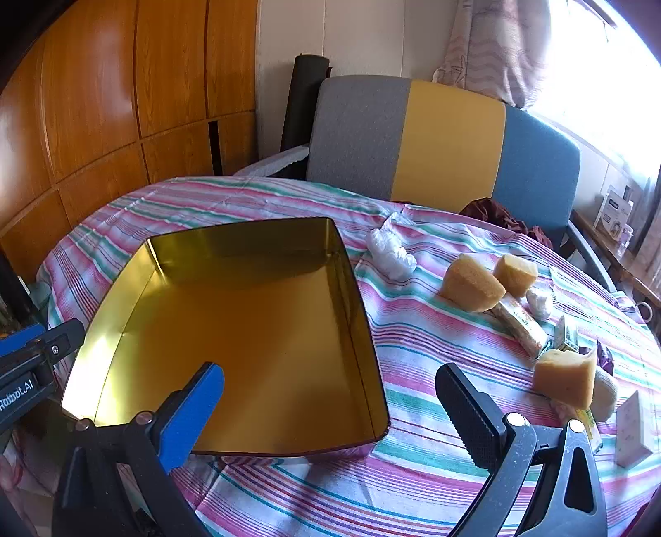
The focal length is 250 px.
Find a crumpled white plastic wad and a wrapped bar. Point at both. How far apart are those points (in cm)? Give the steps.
Crumpled white plastic wad: at (391, 250), depth ≈ 31.5 cm
Wrapped bar: at (523, 324), depth ≈ 24.5 cm
Offset in the image plane ≈ 18.6 cm
Depth offset = 31.5 − 24.5 = 7.0 cm
Distance = √(offset in the image plane² + depth offset²) = √(18.6² + 7.0²) = 19.9 cm
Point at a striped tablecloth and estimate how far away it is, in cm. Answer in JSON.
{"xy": [413, 355], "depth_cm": 23.0}
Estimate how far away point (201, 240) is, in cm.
32.0
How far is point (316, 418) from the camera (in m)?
0.19
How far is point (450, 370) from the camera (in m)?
0.10
